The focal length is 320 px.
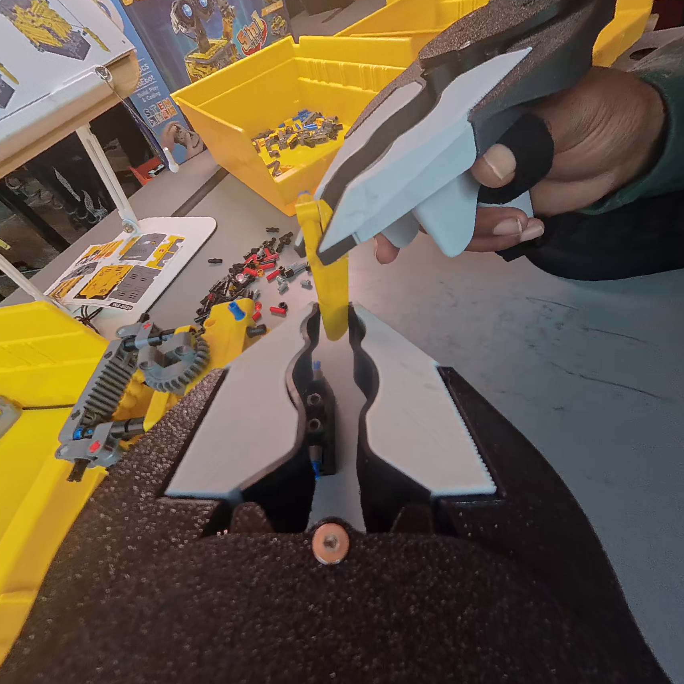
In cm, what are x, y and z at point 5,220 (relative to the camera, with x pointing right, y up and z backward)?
(-263.2, 94.6, -248.3)

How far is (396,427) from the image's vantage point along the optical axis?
0.256 ft

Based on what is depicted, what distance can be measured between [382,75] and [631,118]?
334mm

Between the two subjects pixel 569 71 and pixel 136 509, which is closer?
pixel 136 509

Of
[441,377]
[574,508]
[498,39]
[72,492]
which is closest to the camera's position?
[574,508]

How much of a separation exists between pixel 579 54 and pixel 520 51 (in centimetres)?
1.9

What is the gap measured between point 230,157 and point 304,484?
0.414 m

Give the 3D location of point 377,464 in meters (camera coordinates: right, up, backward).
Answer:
(0.008, -0.027, -0.071)

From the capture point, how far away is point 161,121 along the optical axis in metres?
0.527

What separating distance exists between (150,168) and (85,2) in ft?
6.381

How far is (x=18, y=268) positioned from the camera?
6.564 ft

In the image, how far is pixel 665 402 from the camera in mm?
177

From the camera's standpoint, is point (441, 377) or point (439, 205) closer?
point (441, 377)

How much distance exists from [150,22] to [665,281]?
2.265ft

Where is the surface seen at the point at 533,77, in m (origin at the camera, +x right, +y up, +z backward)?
(0.062, 0.086, -0.104)

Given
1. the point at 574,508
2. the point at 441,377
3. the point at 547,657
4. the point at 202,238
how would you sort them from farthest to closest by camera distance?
the point at 202,238
the point at 441,377
the point at 574,508
the point at 547,657

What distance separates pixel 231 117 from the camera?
513mm

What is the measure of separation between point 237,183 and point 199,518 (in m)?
0.511

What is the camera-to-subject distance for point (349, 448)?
20.4 centimetres

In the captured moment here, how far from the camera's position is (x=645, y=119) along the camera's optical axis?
155 mm

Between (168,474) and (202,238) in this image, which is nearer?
(168,474)

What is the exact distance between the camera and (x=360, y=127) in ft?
0.486

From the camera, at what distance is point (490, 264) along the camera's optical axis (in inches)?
10.44
